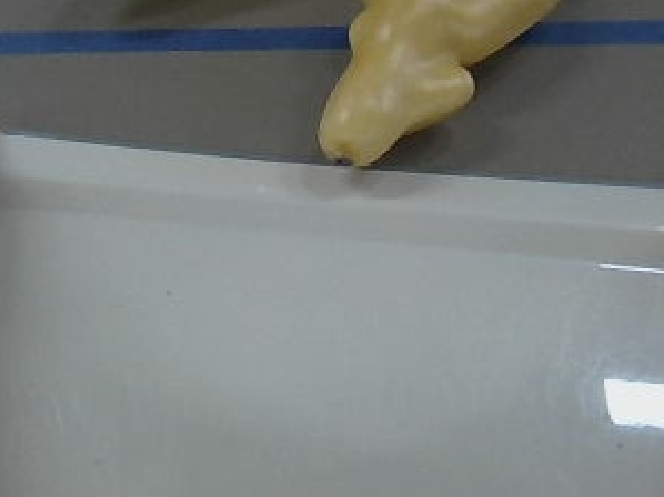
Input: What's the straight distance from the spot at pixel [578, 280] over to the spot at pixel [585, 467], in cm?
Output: Approximately 5.3 centimetres.
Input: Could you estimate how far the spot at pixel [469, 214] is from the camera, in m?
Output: Approximately 0.285 metres.
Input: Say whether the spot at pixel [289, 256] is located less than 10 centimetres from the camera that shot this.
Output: Nope.
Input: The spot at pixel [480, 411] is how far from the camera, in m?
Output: Approximately 0.255 metres.
